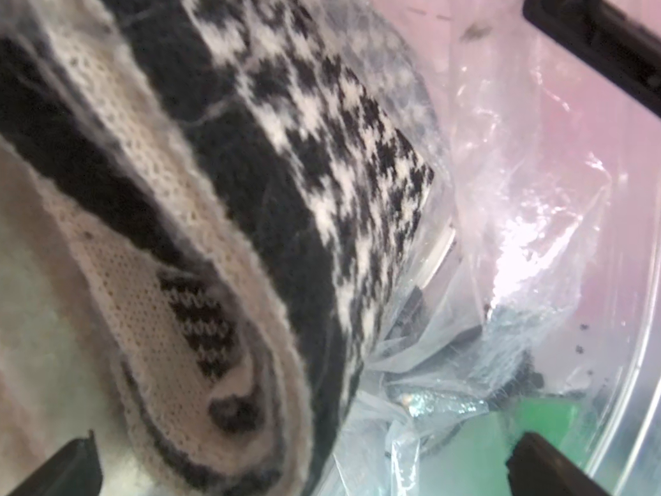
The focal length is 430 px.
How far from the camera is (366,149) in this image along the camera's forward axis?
0.15 m

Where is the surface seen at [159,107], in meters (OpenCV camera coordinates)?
(-0.030, -0.023, 0.072)

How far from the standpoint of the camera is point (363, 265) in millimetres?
126

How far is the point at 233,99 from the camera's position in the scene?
86mm

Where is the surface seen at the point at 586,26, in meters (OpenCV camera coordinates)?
(0.062, -0.051, 0.105)

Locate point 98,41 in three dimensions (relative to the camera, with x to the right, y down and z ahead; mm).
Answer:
(-39, -32, 67)

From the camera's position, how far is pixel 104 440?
13.2 centimetres

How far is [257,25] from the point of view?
106 mm

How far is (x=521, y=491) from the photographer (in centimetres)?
9.8

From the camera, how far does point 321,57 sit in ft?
0.44

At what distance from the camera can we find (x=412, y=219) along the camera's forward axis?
0.19 m

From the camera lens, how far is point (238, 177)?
0.272ft

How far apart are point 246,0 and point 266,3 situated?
11mm
